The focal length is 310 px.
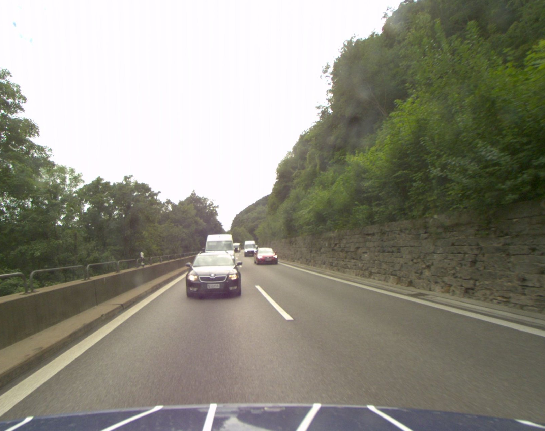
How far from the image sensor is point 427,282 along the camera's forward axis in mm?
9906

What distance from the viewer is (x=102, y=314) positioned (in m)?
6.62

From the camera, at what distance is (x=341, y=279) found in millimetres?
15009

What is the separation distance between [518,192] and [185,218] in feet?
187

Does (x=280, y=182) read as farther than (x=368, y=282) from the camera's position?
Yes

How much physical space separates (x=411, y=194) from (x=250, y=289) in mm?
6686

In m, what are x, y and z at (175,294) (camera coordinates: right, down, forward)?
(-3.70, 2.94, 10.83)

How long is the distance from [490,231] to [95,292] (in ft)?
32.4

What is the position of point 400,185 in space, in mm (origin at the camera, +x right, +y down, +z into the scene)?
(4343, -974, 12173)

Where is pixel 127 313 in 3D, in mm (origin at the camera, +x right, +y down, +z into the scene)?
(-3927, 2615, 7492)

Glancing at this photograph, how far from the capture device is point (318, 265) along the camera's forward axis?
795 inches

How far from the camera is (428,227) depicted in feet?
34.8

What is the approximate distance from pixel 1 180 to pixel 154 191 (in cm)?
1416

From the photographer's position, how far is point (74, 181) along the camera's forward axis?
25.7 m

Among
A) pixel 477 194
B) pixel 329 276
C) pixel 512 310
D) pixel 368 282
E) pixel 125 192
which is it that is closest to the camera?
pixel 512 310

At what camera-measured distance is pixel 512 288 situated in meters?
7.38

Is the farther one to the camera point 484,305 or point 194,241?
point 194,241

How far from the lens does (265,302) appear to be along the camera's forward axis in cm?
909

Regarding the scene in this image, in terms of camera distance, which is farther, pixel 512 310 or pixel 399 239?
pixel 399 239

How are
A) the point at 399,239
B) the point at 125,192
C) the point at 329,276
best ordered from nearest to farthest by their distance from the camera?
the point at 399,239 < the point at 329,276 < the point at 125,192

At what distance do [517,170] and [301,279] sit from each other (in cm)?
913

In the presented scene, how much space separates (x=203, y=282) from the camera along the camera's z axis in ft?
28.8

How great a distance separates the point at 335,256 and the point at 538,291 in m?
10.9
